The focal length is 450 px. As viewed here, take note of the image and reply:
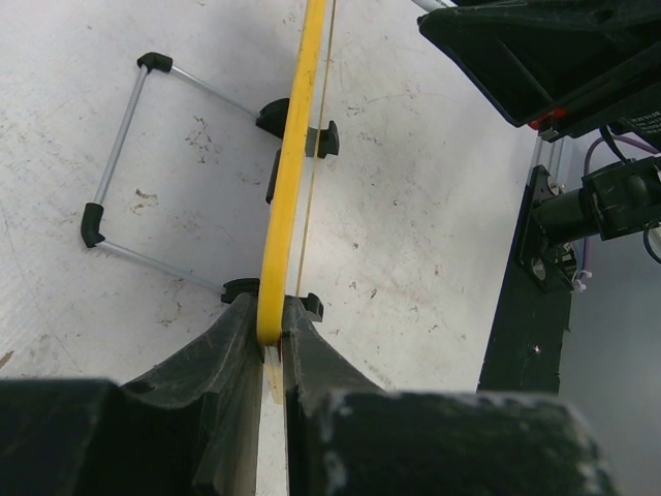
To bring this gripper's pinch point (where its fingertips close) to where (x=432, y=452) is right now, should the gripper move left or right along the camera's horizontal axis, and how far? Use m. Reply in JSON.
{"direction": "right", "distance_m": 0.027}

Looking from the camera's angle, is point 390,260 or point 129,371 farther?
point 390,260

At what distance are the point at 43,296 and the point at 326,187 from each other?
23.8cm

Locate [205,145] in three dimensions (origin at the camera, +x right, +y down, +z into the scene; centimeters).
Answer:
(-9.4, -7.7, 32.7)

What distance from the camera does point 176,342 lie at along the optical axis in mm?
274

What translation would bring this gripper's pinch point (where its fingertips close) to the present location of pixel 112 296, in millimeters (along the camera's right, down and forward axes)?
(-111, 10, 109)

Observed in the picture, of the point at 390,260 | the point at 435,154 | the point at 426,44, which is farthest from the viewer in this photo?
the point at 426,44

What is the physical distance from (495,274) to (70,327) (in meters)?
0.446

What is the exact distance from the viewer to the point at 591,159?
80.9 cm

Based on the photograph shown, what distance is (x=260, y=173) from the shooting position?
353 mm

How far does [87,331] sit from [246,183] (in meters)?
0.157

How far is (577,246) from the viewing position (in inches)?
27.34

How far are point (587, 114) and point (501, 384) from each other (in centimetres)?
32.0

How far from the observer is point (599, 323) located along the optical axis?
2.201 ft

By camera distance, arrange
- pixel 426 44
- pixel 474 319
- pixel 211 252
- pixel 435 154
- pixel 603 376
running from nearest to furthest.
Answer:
pixel 211 252
pixel 474 319
pixel 435 154
pixel 426 44
pixel 603 376

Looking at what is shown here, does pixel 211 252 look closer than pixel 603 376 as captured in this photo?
Yes

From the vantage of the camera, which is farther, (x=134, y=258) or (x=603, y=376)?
(x=603, y=376)

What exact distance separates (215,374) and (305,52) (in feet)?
0.301

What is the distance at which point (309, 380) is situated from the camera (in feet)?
0.257

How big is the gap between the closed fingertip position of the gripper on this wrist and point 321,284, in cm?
21.5

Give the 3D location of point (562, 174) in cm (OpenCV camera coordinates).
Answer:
(35.3, -11.3, 72.1)

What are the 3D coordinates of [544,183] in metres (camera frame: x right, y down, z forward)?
(0.302, -0.091, 0.665)

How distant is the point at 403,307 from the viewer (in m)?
0.418

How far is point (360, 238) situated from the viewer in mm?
406

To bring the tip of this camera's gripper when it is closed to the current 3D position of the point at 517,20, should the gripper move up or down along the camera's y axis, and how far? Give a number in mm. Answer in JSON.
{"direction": "up", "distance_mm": 128}

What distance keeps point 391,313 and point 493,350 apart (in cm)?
15.2

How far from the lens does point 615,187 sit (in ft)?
1.732
